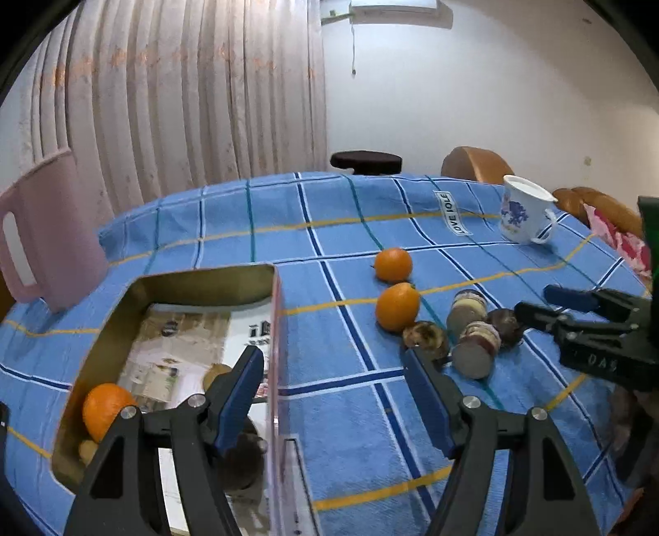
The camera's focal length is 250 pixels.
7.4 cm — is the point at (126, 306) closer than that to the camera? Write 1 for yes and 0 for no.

0

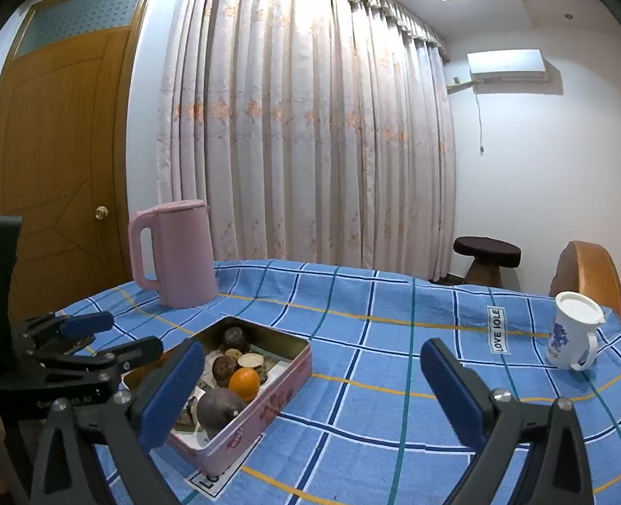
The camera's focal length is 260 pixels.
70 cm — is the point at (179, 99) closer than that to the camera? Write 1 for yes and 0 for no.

0

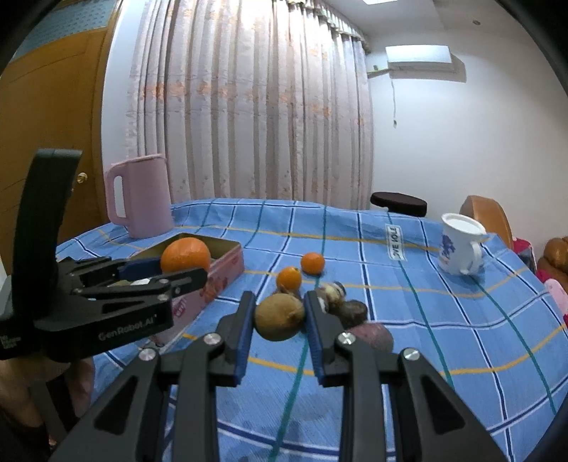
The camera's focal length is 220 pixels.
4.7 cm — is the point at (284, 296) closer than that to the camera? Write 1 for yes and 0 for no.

0

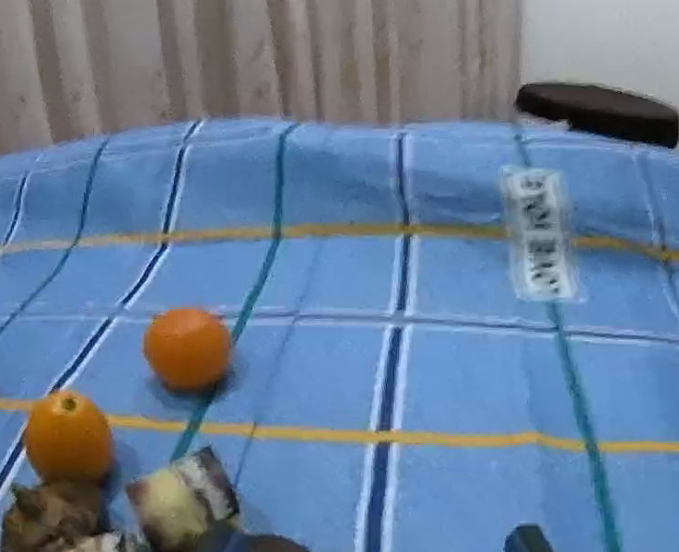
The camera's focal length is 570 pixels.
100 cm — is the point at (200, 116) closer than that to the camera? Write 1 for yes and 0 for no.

0

